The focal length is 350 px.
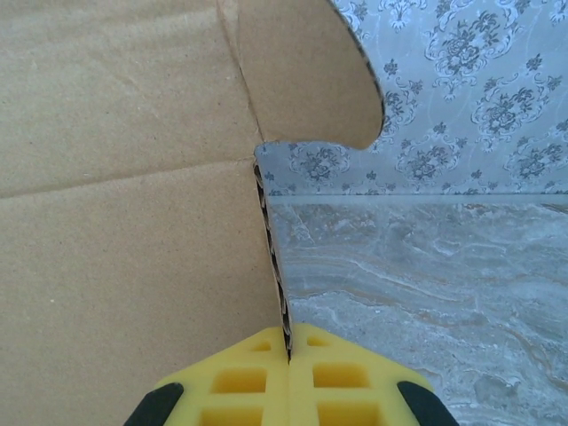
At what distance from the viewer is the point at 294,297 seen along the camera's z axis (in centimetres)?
32.4

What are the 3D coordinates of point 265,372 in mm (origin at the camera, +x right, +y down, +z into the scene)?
(-4, 32, 69)

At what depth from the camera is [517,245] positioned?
0.343m

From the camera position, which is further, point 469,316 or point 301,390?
point 469,316

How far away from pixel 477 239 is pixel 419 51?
0.633 ft

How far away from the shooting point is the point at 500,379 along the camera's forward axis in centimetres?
27.0

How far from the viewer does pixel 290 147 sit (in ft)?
1.197

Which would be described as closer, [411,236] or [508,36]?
[508,36]

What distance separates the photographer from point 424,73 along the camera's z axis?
0.294m

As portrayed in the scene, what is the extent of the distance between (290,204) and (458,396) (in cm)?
23.7

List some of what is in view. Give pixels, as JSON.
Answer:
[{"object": "matching ear", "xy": [311, 72]}]

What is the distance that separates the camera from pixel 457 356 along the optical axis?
28.3 centimetres

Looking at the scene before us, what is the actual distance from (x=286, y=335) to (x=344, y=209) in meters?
0.311

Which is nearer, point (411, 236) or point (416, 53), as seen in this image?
point (416, 53)

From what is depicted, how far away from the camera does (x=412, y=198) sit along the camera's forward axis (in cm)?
38.7

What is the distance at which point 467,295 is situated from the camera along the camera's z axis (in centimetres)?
31.4

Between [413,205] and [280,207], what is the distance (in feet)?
0.484

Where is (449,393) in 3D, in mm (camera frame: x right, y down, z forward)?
(127, 140, 266)
